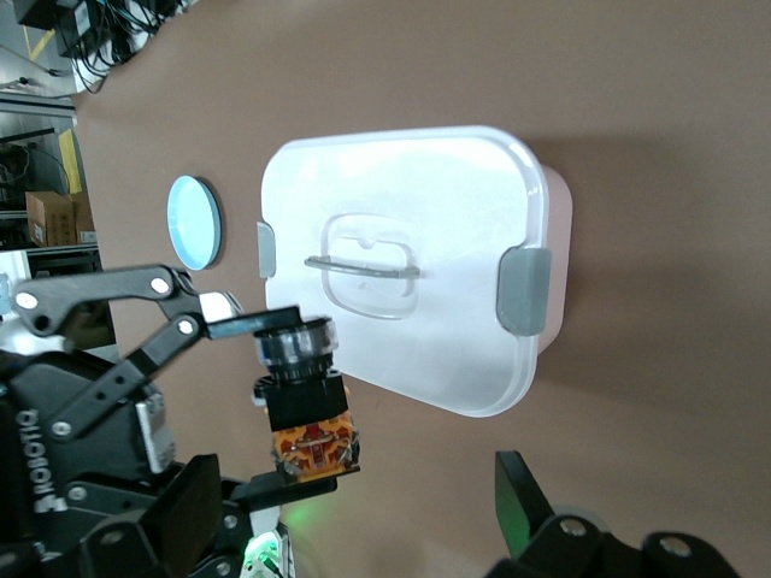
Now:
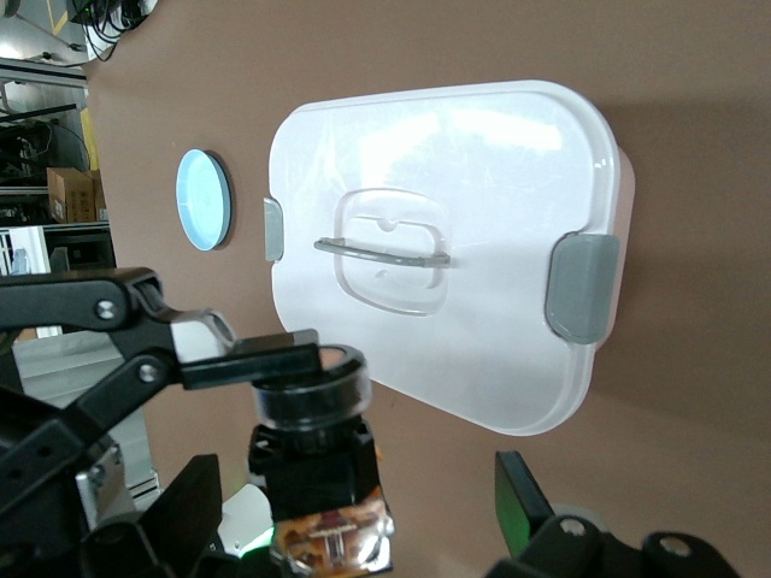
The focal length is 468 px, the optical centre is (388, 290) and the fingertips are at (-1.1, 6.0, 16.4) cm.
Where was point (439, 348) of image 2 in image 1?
[412, 346]
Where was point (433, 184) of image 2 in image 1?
[403, 209]
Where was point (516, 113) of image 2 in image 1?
[465, 152]
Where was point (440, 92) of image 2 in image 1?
[404, 133]
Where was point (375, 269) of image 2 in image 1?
[357, 282]
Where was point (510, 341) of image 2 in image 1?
[469, 337]
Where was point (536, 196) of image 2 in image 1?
[485, 218]
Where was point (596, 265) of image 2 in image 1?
[534, 273]
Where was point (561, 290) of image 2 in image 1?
[508, 294]
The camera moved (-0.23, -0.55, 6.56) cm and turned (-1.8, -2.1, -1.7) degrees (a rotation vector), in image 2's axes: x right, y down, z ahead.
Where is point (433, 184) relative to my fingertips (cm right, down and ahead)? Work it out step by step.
In image 1: (403, 209)
Lens distortion: small
With the camera's turn undone = (403, 209) rotated by (1.8, 2.1, 1.7) degrees = (423, 194)
Shift in x = 423 − 433 = -10 px
Pixels from centre = 423 − 388 = 35 px
Depth = (focal length × move right − pixels from centre × move ahead) ÷ shift = (468 × (-0.23) − 35 × 6.56) ÷ (-10) = (-107.64 − 229.6) ÷ (-10) = -337.24 ÷ (-10) = 33.7 cm
Right of the camera = (x − centre x) × depth ÷ focal length = (433 − 388) × 33.7 ÷ 468 = 3.2 cm
Down from the camera = (y − centre y) × depth ÷ focal length = (184 − 290) × 33.7 ÷ 468 = -7.6 cm
From the fingertips = (right, down, depth) − fingertips = (3.2, -7.6, 33.7) − (-1.1, 6.0, 16.4) = (4.3, -13.6, 17.3) cm
If I closed now, would that point be between the fingertips? no
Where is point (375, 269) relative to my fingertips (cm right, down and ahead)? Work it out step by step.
In image 1: (357, 282)
Lens distortion: small
With the camera's turn undone = (357, 282) rotated by (1.8, 2.1, 1.7) degrees = (375, 267)
Shift in y = 267 − 269 = -2 px, too small to triangulate
Depth by eye ≈ 39.7 cm
Right of the camera = (x − centre x) × depth ÷ focal length = (375 − 388) × 39.7 ÷ 468 = -1.1 cm
Down from the camera = (y − centre y) × depth ÷ focal length = (269 − 290) × 39.7 ÷ 468 = -1.8 cm
From the fingertips = (right, down, depth) − fingertips = (-1.1, -1.8, 39.7) − (-1.1, 6.0, 16.4) = (0.0, -7.8, 23.3) cm
If I closed now, would that point be between the fingertips? no
